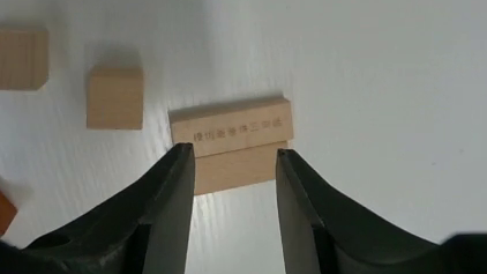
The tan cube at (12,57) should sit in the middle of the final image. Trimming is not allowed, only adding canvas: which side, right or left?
Left.
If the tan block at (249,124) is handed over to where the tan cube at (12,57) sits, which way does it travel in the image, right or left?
Left.
